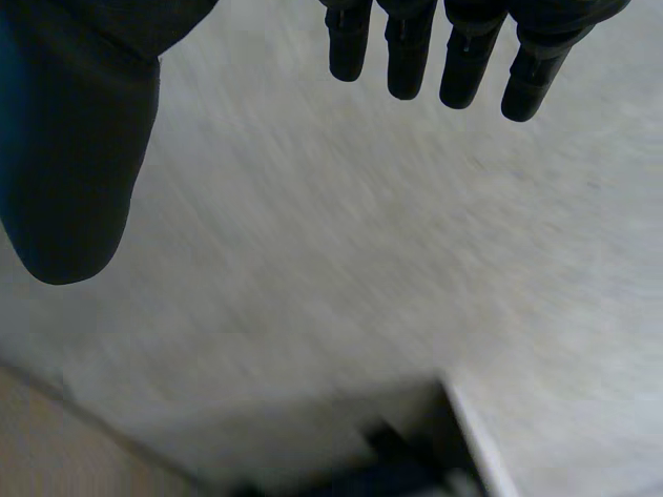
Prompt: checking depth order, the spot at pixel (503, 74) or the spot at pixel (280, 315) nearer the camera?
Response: the spot at pixel (503, 74)

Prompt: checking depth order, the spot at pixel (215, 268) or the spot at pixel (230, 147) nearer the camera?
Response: the spot at pixel (230, 147)

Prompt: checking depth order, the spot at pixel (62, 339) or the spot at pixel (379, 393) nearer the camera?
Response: the spot at pixel (62, 339)

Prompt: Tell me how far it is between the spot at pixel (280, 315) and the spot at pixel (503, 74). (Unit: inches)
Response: about 23.7 inches

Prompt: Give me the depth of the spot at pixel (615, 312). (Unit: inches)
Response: about 37.6 inches

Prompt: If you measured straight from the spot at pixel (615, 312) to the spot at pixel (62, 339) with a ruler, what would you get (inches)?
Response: about 48.0 inches

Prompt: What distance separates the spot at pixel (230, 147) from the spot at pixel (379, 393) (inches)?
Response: about 27.8 inches

